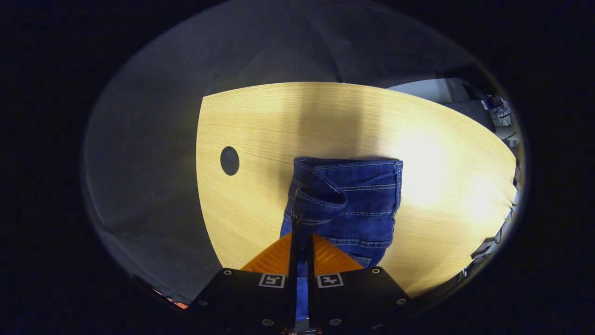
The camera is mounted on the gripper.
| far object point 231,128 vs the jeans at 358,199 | point 231,128 |
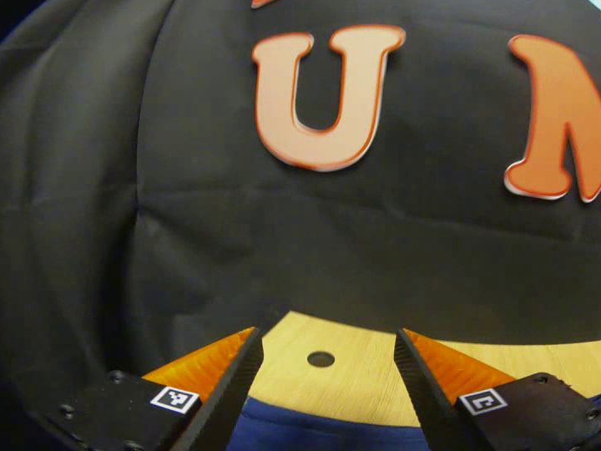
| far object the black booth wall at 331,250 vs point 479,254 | the black booth wall at 331,250 |
